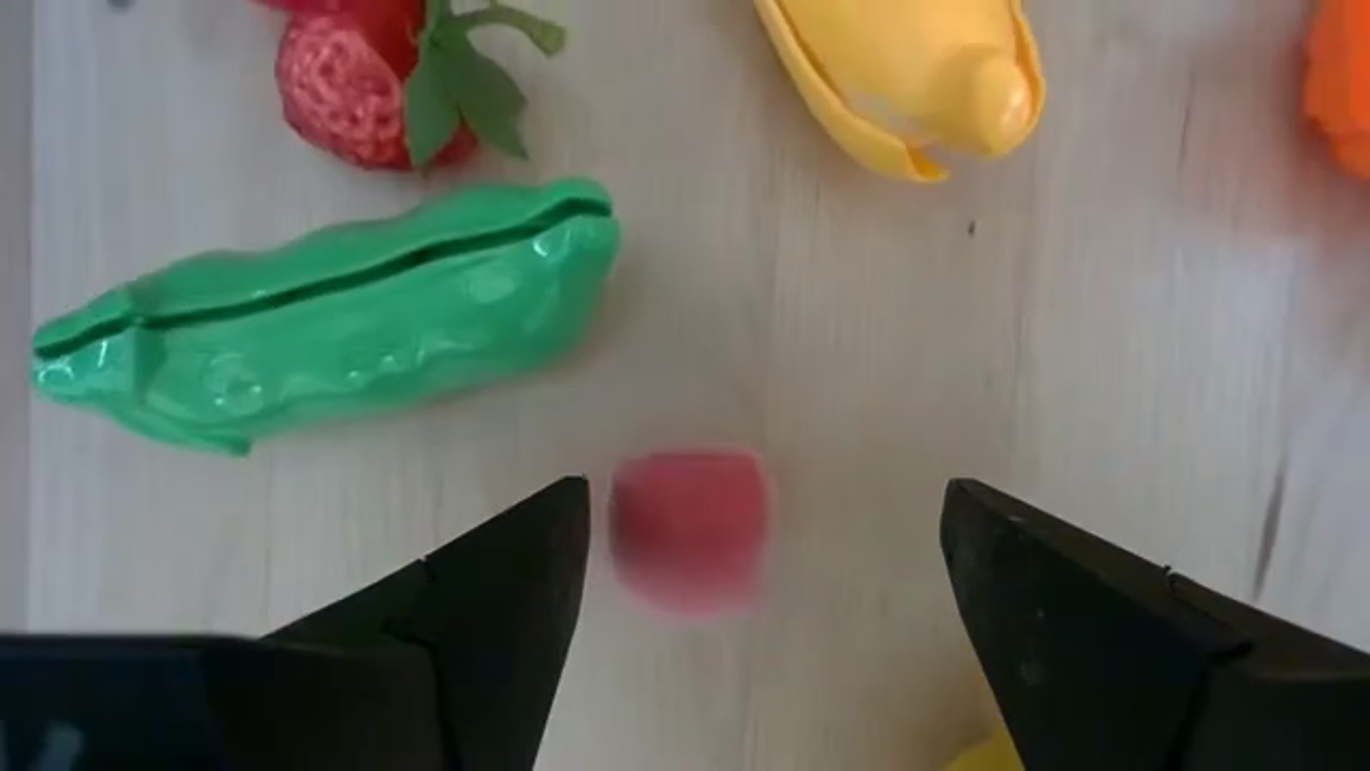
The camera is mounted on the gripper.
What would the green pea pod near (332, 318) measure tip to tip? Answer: around 8.7 cm
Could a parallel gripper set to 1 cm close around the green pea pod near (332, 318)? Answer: no
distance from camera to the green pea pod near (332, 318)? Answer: around 9.9 cm
